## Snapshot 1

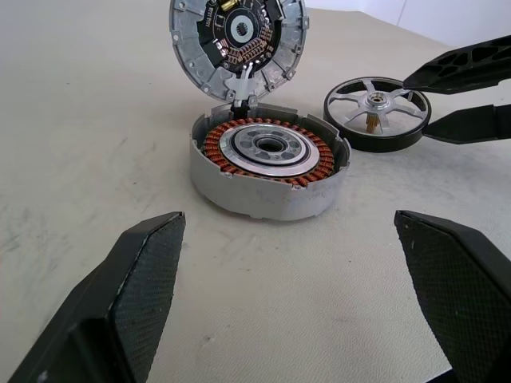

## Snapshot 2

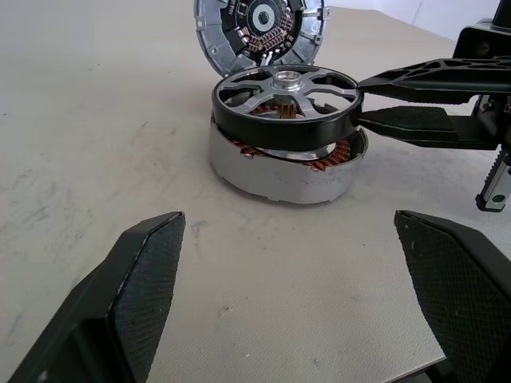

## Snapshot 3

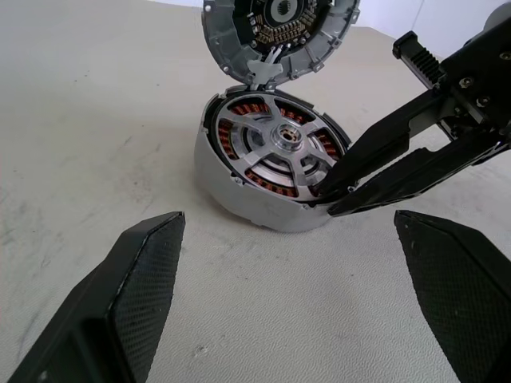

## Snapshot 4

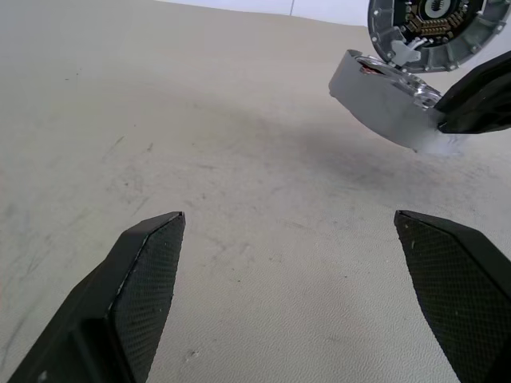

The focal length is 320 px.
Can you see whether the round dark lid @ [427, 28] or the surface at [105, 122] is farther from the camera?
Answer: surface at [105, 122]
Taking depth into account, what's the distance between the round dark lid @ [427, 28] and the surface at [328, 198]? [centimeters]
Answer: 11.6
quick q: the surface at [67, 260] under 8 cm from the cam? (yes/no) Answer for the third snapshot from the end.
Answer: no
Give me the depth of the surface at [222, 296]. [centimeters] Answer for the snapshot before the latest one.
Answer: 13.5
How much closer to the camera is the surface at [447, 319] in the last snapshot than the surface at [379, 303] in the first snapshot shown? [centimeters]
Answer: 6.7
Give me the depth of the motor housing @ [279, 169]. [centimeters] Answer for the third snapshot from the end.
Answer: 16.2
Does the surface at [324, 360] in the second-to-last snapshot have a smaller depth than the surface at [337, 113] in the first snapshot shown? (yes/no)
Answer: yes
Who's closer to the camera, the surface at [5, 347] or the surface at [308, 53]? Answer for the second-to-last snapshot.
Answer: surface at [5, 347]
